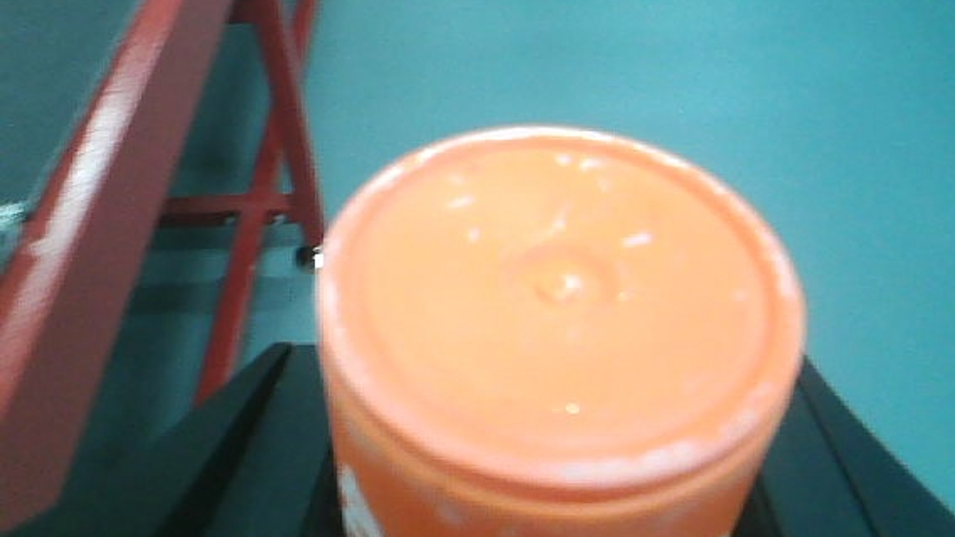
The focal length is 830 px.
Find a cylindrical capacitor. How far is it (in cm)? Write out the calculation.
Location: (556, 293)
Opposite edges: (320, 362), (800, 362)
Apparent span = 800 − 320 = 480 px
Physical span ≈ 5.0 cm
Depth = focal length × physical span ÷ apparent span = 830 × 5.0 ÷ 480 = 8.6 cm
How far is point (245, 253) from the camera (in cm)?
140.2
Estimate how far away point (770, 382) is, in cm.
8.4
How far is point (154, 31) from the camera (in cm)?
72.4
